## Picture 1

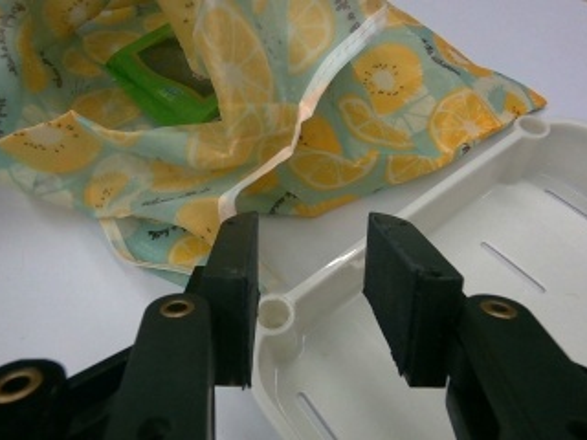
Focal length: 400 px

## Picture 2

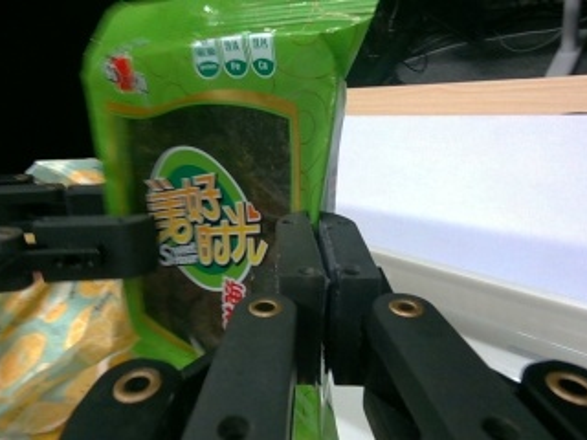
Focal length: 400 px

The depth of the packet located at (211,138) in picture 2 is 116 mm.
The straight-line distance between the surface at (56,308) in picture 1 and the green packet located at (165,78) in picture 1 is 162 mm.
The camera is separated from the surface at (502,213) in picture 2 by 278 mm.
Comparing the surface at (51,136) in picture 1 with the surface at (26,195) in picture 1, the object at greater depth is the surface at (26,195) in picture 1.
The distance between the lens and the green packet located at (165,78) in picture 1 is 266 mm.
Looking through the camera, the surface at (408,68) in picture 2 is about 1844 mm away.
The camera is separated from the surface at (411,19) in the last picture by 1878 mm.
